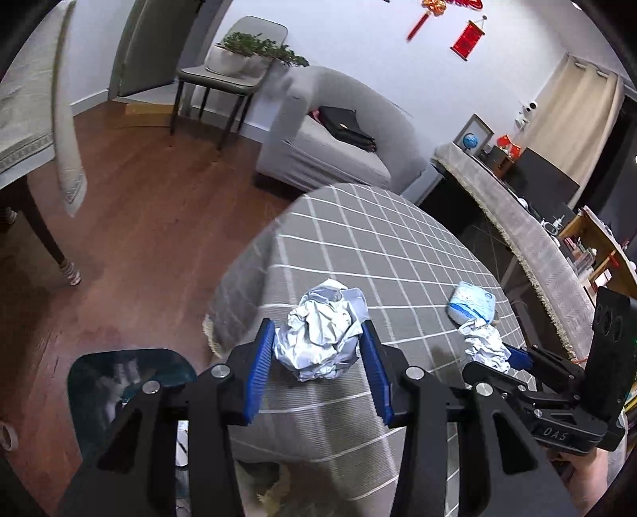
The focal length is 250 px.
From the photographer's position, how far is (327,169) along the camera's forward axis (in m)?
1.01

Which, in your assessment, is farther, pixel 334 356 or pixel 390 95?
pixel 390 95

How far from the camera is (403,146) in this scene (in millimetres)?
1048

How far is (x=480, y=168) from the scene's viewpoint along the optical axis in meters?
1.10

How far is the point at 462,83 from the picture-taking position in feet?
3.56

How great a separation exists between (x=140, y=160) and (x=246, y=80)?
67.0 cm

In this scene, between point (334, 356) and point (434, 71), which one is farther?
point (434, 71)

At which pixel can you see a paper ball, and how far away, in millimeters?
(323, 334), 102 millimeters

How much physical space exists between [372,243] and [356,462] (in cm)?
20.8

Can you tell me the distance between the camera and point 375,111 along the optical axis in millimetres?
1214

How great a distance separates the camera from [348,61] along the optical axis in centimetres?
110.2

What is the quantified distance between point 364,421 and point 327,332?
0.07m

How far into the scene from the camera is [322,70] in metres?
1.01

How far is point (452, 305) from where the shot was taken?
24.0cm

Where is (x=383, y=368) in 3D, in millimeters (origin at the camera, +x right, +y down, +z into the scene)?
(23, 37, 77)

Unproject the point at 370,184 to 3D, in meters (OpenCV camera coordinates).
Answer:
(0.247, -0.366, 1.068)

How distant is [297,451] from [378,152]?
4.443 ft

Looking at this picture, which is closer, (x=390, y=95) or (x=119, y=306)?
(x=119, y=306)
